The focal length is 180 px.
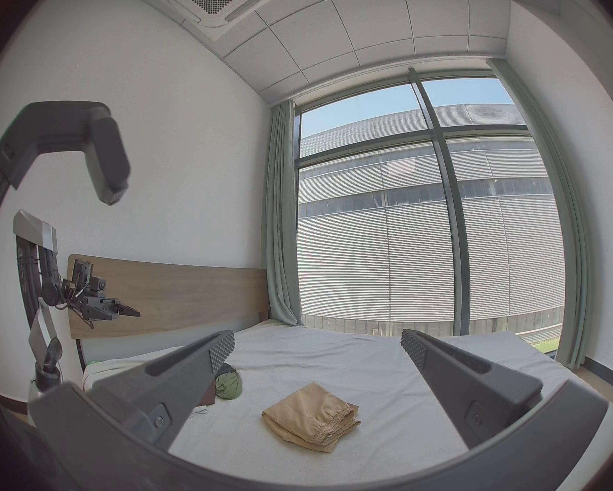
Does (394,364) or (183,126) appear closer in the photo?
(394,364)

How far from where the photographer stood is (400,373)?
0.657 meters

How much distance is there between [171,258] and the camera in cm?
97.6

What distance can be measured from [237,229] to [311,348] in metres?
1.087

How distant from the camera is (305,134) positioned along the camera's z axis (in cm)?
196.8

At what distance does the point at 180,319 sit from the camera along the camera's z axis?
0.941 metres

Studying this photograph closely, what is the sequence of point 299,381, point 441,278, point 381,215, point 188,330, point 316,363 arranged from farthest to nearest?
point 381,215
point 441,278
point 188,330
point 316,363
point 299,381

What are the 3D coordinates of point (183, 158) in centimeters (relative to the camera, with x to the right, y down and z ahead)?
(-88.2, -61.2, 107.2)

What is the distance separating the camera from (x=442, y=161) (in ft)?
3.797

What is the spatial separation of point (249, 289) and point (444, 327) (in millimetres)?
1609

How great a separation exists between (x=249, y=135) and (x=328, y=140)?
852 mm

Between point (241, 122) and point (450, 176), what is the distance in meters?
1.965

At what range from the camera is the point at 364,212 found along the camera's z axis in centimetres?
151.5

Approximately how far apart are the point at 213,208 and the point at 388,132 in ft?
5.686

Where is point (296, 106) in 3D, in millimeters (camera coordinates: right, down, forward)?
(-157, -1812, 1997)

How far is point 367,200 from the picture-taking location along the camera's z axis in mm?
1520

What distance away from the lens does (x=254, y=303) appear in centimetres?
151.6

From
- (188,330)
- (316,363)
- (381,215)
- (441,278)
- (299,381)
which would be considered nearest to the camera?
(299,381)

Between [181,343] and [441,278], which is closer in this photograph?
[181,343]

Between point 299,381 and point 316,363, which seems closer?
point 299,381

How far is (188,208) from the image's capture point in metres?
1.109

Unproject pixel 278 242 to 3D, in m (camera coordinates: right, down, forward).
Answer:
(-0.255, -0.030, 1.621)

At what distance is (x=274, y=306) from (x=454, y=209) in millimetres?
1641
